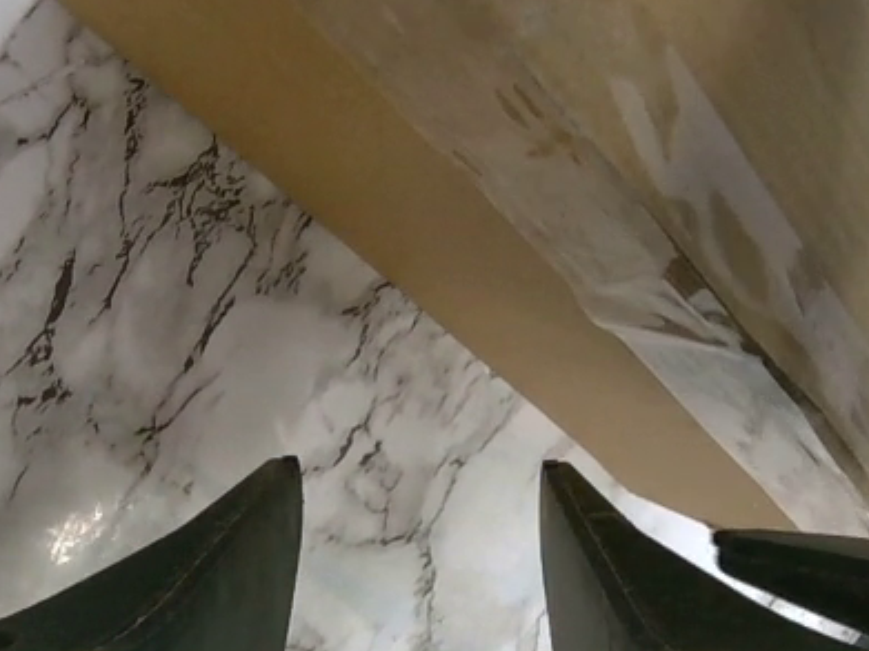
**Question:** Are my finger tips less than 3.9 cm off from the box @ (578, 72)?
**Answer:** no

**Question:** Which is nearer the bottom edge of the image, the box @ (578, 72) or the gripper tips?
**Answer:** the gripper tips

